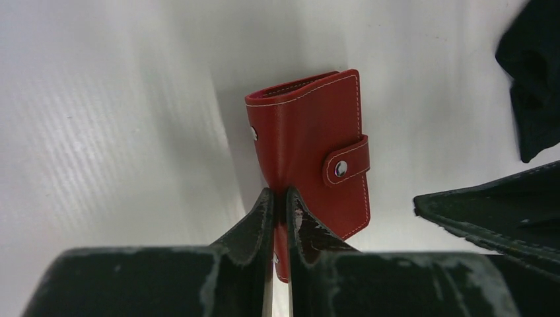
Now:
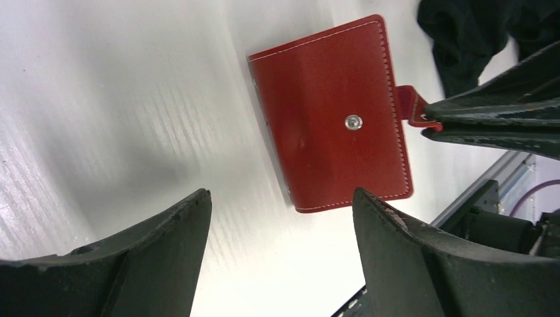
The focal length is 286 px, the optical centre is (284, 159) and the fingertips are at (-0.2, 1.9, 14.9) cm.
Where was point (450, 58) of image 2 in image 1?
[533, 100]
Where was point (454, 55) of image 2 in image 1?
[539, 97]
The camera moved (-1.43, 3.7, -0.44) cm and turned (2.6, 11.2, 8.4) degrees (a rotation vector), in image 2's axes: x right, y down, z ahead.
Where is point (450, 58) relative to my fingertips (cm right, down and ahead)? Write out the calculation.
Same point in image 1: (533, 100)
Lens distortion: small
Without the rotation = (533, 100) rotated by (-2.6, -11.2, -8.4) degrees = (438, 93)
Shift in y = 93 - 58 = 35 px
Pixels from centre = 93 - 159 = -66 px
Depth = (focal length * move down - pixels from centre * move ahead) / shift = (286 * 3.7 - (-66) * (-0.44)) / 35 = (1058.2 - 29.04) / 35 = 1029.16 / 35 = 29.4 cm
Right of the camera: about 17.3 cm
Down from the camera: about -10.5 cm
From the fingertips = (right, down, depth) - fingertips = (17.3, -10.5, 29.4) - (-0.2, 1.9, 14.9) = (17.5, -12.4, 14.5) cm
Would closing now pinch that exact spot? no
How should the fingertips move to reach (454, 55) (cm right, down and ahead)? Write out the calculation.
Same point in image 1: (539, 97)
Lens distortion: small
Without the rotation = (539, 97) rotated by (-2.6, -11.2, -8.4) degrees = (442, 90)
Shift in y = 90 - 55 = 35 px
Pixels from centre = 90 - 159 = -69 px
Depth = (focal length * move down - pixels from centre * move ahead) / shift = (286 * 3.7 - (-69) * (-0.44)) / 35 = (1058.2 - 30.36) / 35 = 1027.84 / 35 = 29.4 cm
Right of the camera: about 17.7 cm
Down from the camera: about -10.8 cm
From the fingertips = (right, down, depth) - fingertips = (17.7, -10.8, 29.4) - (-0.2, 1.9, 14.9) = (17.9, -12.7, 14.5) cm
Would closing now pinch that exact spot? no
